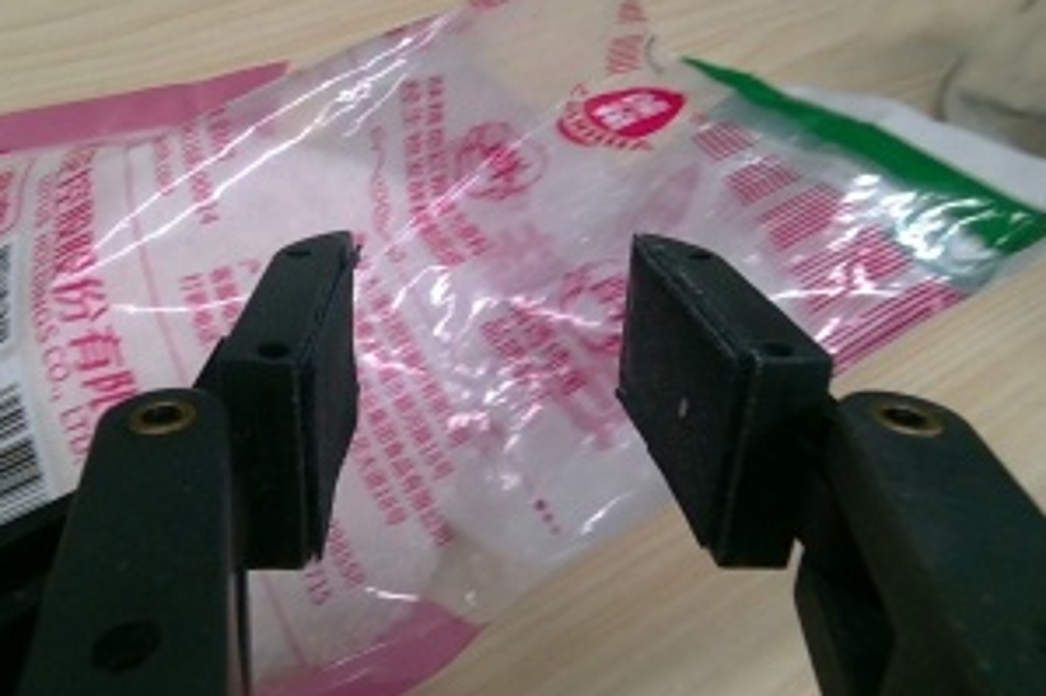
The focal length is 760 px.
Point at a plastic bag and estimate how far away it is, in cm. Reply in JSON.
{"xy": [491, 141], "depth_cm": 15.8}
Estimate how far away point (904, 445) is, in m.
0.07
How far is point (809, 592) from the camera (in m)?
0.07
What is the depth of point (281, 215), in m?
0.14
